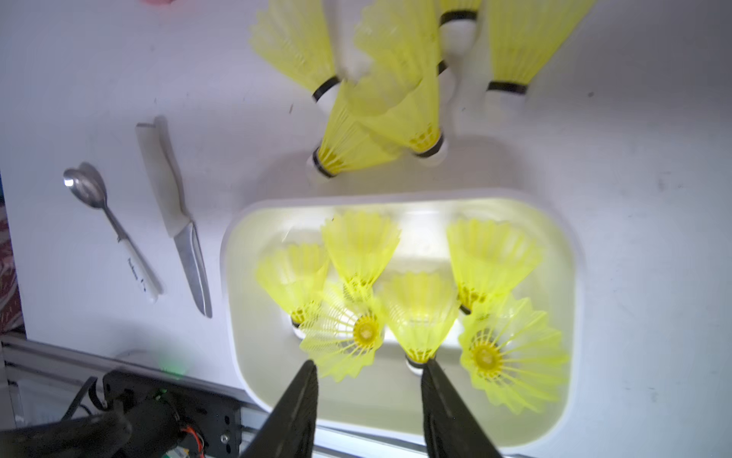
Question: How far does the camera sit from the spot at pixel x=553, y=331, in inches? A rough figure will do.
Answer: 6 in

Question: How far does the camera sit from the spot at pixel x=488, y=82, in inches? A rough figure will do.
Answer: 8 in

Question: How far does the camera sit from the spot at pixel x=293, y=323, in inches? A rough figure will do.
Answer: 9 in

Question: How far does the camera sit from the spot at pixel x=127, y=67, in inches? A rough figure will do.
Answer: 11 in

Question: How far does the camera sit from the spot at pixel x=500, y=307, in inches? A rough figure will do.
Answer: 7 in

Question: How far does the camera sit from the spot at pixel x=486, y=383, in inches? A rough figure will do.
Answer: 7 in

